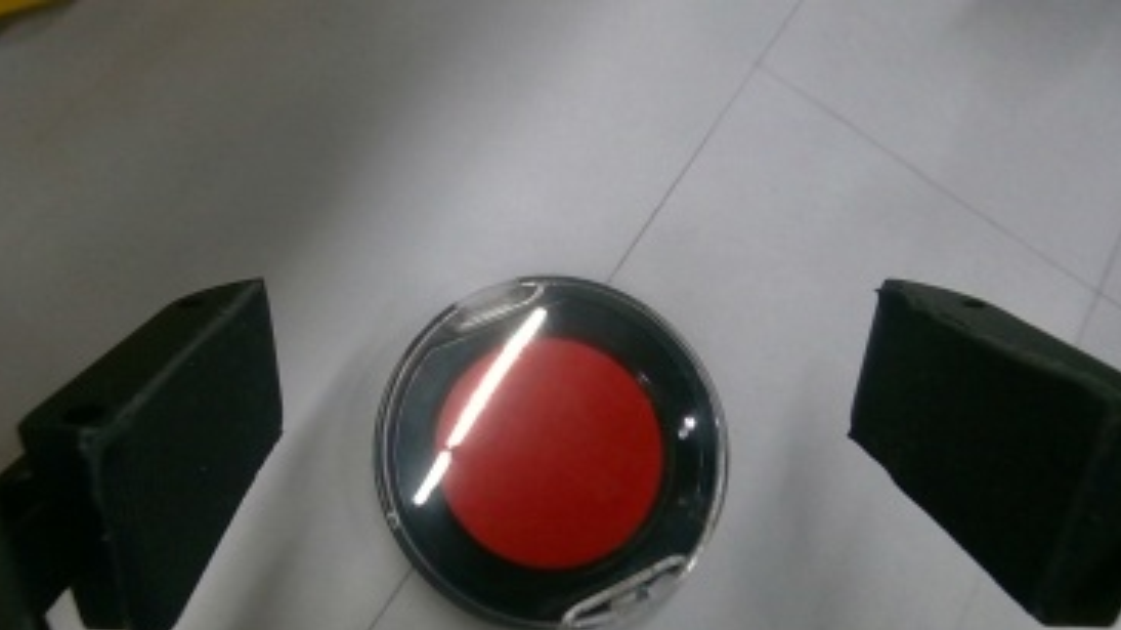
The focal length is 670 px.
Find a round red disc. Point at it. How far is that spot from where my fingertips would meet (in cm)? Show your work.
Where the fingertips would meet: at (554, 340), depth ≈ 10.8 cm
Round red disc: at (551, 484), depth ≈ 11.5 cm
Forward = object depth - fingertip depth = 11.5 - 10.8 = 0.7 cm
Right of the fingertips ≈ 0.0 cm
Down from the fingertips ≈ 2.4 cm
Total distance = sqrt(forward^2 + right^2 + down^2) = sqrt(0.7^2 + 0.0^2 + 2.4^2) = 2.5 cm
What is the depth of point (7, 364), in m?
0.115
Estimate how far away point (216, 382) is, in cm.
7.8
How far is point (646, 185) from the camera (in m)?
0.142
